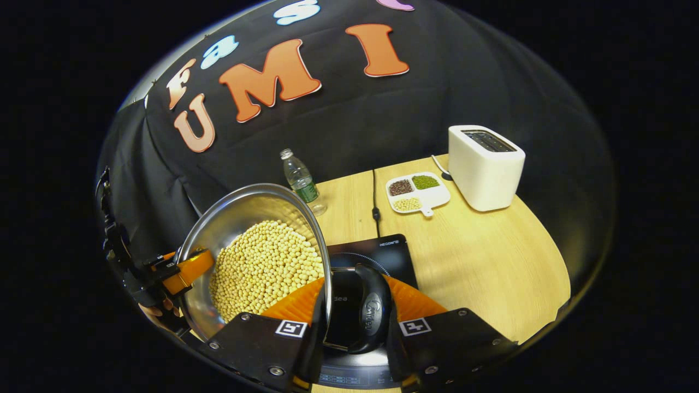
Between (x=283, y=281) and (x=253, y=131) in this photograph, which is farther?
(x=253, y=131)

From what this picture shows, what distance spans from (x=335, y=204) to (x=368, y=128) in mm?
324

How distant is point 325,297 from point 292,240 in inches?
4.40

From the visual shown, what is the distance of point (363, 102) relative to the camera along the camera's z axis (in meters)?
0.498

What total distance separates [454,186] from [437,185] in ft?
0.161

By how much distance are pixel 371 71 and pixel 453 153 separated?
1.261 ft

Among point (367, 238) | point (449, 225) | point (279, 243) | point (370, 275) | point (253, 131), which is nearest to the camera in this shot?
point (370, 275)

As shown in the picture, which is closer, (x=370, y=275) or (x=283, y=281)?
(x=370, y=275)

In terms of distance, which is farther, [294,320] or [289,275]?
[289,275]

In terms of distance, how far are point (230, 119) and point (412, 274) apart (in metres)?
0.774

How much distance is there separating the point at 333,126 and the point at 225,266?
564 millimetres

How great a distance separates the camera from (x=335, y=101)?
0.492 meters

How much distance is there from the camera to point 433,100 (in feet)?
1.531

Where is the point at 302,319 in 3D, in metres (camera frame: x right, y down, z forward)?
(-0.027, 0.076, 0.074)

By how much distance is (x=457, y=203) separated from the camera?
365 mm

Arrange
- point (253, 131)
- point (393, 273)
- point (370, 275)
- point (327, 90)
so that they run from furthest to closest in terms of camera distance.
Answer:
point (253, 131)
point (327, 90)
point (393, 273)
point (370, 275)

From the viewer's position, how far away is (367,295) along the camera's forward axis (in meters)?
0.097

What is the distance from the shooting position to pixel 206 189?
0.714 m

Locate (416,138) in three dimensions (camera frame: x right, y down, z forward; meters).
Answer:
(0.245, -0.264, 0.584)

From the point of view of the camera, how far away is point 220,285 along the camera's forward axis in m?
0.170

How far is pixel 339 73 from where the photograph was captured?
1.346ft

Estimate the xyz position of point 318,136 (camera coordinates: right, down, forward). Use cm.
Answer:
(-11.8, -26.3, 58.8)

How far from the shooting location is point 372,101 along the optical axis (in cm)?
49.3
